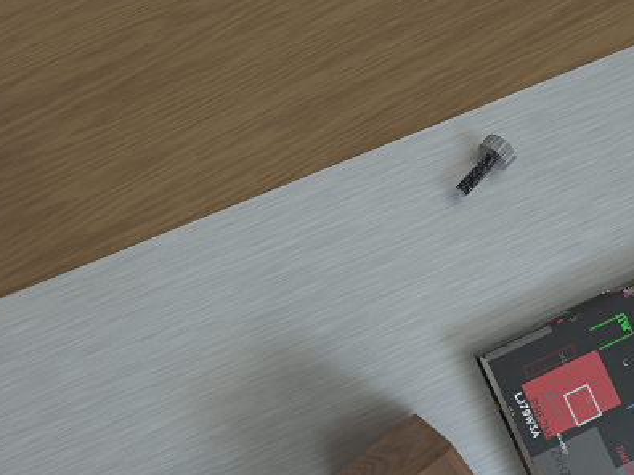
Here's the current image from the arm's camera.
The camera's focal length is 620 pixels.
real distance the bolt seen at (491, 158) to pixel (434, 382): 5 inches
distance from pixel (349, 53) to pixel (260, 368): 7 inches
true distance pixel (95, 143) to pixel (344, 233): 5 inches
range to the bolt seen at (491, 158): 13 inches
